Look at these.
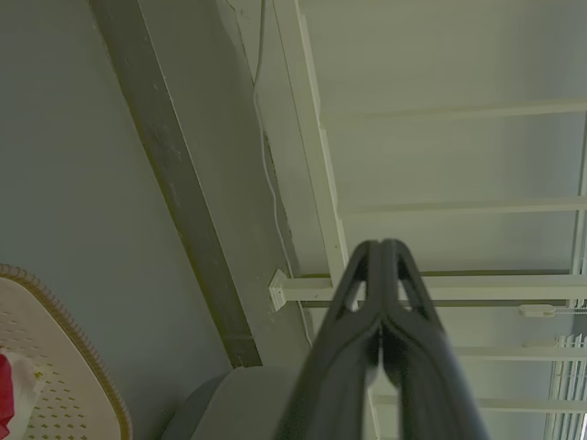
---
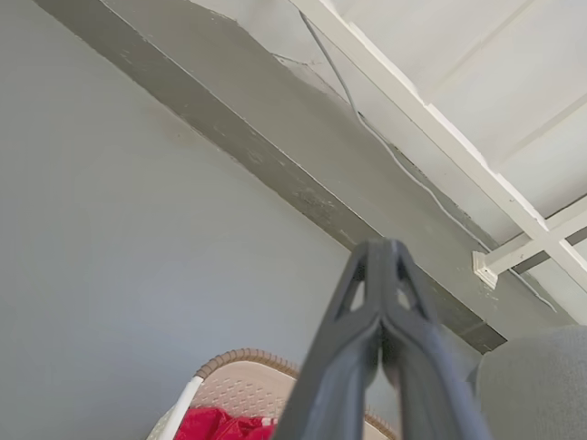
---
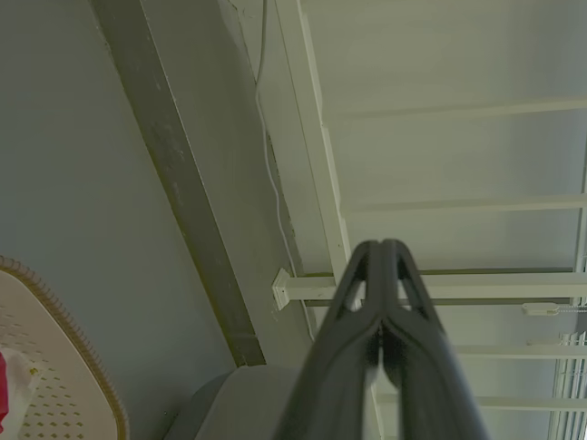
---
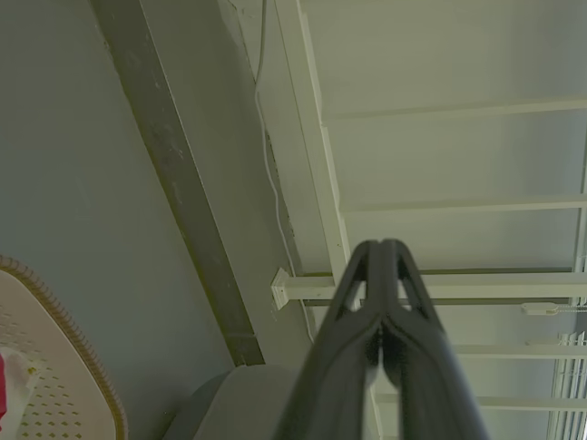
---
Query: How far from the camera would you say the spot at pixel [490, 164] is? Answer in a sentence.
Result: That's 0.989 metres.
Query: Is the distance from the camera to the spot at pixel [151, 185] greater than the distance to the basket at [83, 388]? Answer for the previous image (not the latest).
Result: Yes
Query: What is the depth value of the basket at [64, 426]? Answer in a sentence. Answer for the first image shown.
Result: The camera is 0.501 metres from the basket at [64, 426].
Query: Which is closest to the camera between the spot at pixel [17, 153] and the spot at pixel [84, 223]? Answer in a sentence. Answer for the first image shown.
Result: The spot at pixel [17, 153] is nearer.
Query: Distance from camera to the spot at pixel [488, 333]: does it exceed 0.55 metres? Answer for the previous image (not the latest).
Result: Yes
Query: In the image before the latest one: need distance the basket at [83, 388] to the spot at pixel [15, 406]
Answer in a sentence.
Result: I'd say 0.071 metres.
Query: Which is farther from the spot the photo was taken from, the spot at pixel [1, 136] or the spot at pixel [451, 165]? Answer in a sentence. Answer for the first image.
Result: My answer is the spot at pixel [451, 165].
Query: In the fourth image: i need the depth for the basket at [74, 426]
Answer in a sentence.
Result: That's 0.485 metres.
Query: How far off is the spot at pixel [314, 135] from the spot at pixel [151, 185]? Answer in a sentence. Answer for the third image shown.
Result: They're about 0.291 metres apart.
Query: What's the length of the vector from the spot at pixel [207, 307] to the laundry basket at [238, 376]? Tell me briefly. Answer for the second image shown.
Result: approx 0.165 metres
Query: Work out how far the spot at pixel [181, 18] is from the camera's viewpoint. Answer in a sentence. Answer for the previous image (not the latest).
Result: I'd say 0.745 metres.
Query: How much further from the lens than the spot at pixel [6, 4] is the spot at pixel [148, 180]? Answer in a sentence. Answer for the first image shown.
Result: I'd say 0.224 metres.
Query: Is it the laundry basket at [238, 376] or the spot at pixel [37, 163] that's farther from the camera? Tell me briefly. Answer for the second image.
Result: the spot at pixel [37, 163]
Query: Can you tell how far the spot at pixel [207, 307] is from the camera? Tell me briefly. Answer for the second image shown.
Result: 0.594 metres from the camera.
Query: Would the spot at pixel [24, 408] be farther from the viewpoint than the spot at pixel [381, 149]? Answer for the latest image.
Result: No
